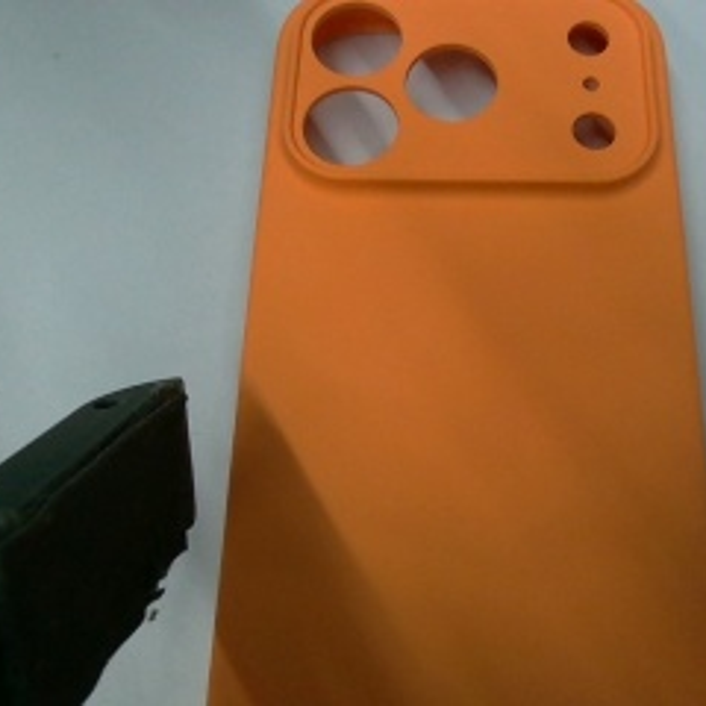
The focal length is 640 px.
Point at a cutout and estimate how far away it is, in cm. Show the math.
Location: (348, 125)
Edges: (321, 156), (380, 97)
Span in the image = sqrt((380 - 321)^2 + (156 - 97)^2) = 83 px
Real span ≈ 1.6 cm
Depth = focal length * real span / span in the image = 640 * 1.6 / 83 = 12.3 cm
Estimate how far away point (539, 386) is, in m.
0.102
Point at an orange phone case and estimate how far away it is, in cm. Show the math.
Location: (472, 548)
Edges: (245, 353), (695, 353)
Span in the image = 695 - 245 = 450 px
Real span ≈ 7.3 cm
Depth = focal length * real span / span in the image = 640 * 7.3 / 450 = 10.4 cm
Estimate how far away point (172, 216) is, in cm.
12.6
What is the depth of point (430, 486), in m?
0.098
